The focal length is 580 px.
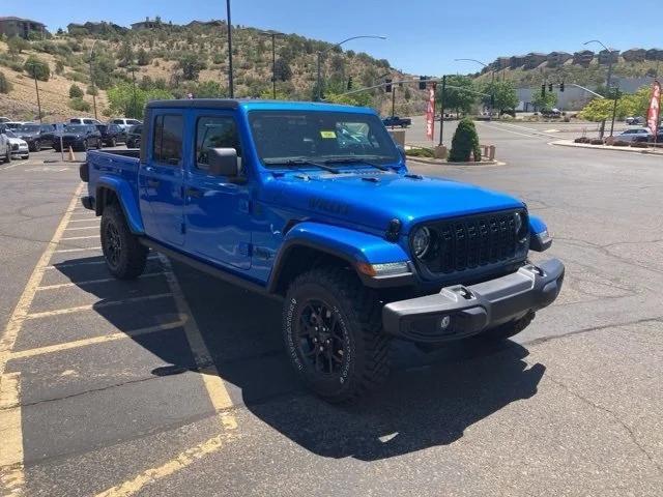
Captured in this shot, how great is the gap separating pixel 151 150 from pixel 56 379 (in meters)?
2.43

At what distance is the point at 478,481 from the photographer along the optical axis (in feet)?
9.80

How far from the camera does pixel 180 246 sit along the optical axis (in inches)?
209

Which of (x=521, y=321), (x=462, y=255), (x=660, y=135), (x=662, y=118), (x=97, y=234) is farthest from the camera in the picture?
(x=662, y=118)

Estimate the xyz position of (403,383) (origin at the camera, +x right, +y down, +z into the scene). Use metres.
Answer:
(0.52, 0.97, 4.14)

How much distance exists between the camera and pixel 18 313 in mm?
5578

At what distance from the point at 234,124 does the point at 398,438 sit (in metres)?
2.65

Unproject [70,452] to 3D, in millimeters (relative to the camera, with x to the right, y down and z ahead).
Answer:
(-1458, 1145, 3227)

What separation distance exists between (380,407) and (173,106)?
3373 millimetres

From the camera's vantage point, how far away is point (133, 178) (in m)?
6.05

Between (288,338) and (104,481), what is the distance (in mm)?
1481

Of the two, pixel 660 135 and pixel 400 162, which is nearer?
pixel 400 162

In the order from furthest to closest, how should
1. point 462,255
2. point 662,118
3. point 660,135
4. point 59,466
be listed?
point 662,118 > point 660,135 > point 462,255 > point 59,466

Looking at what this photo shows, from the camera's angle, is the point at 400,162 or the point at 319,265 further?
the point at 400,162

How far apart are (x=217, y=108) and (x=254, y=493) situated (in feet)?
10.1

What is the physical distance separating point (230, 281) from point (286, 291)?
0.67 m

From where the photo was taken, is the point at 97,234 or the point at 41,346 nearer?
the point at 41,346

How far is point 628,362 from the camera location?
449cm

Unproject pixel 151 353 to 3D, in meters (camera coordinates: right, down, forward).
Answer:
(-1.44, 0.84, 4.62)

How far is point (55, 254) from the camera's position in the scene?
318 inches

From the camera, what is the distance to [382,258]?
3.34m

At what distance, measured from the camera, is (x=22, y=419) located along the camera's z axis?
360cm

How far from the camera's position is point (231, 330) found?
16.9 ft
